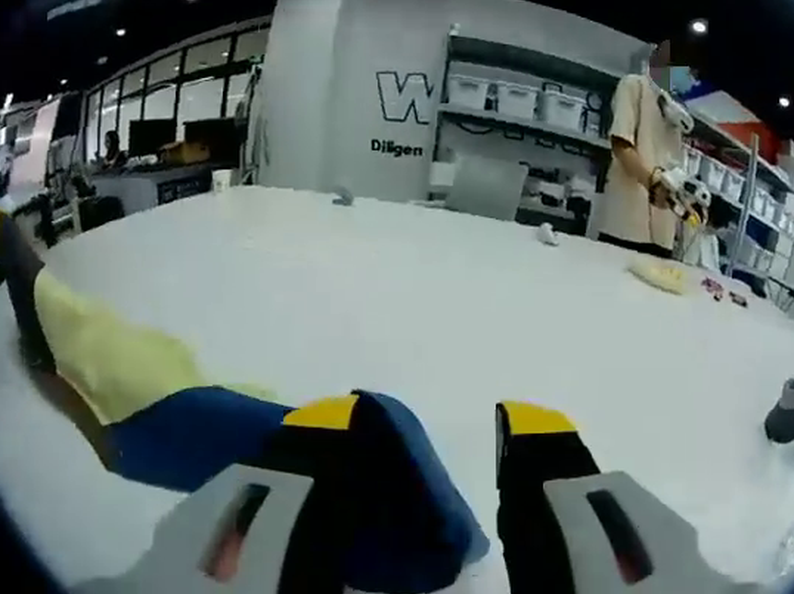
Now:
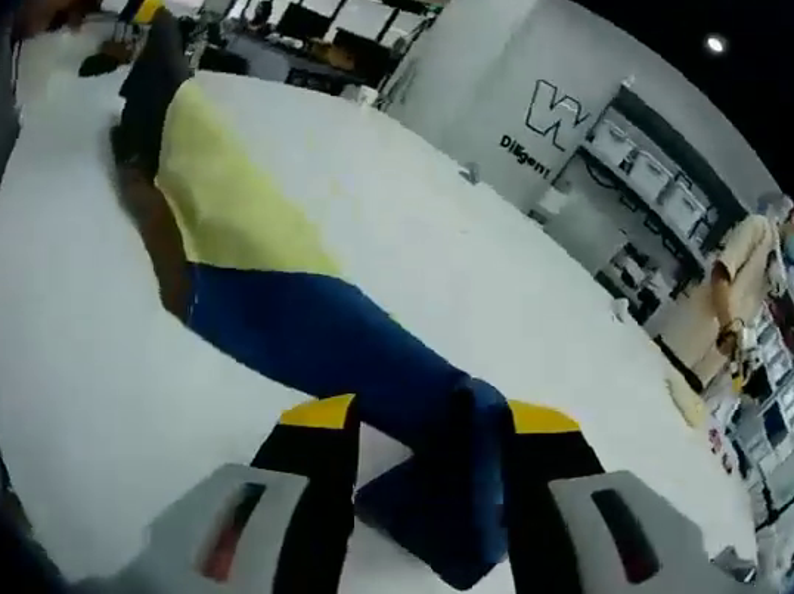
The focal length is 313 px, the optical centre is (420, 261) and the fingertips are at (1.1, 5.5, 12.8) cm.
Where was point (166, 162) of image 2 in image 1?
[56, 353]
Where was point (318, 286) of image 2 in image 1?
[193, 398]
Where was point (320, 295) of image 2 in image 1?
[199, 404]
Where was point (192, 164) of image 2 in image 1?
[71, 344]
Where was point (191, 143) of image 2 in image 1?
[62, 327]
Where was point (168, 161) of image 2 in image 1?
[57, 351]
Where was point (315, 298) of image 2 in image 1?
[196, 408]
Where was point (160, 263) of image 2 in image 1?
[91, 438]
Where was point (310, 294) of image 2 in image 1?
[191, 407]
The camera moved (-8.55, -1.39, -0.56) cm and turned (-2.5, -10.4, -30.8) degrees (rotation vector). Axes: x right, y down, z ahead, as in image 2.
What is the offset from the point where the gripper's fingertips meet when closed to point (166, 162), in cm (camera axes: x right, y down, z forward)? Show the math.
In image 1: (56, 353)
Lens distortion: too large to triangulate
Depth ~ 16.5 cm
Right of the camera ~ -18.8 cm
Down from the camera ~ -7.3 cm
From the fingertips = (right, down, depth) - fingertips = (-18.8, -7.3, 16.5) - (1.1, 5.5, 12.8) = (-19.9, -12.8, 3.7) cm
Between the fingers? no
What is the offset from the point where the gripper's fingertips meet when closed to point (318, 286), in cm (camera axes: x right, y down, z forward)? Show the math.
In image 1: (193, 398)
Lens distortion: too large to triangulate
Depth ~ 17.5 cm
Right of the camera ~ -5.9 cm
Down from the camera ~ 1.5 cm
From the fingertips = (right, down, depth) - fingertips = (-5.9, 1.5, 17.5) - (1.1, 5.5, 12.8) = (-7.0, -4.0, 4.7) cm
Between the fingers? no
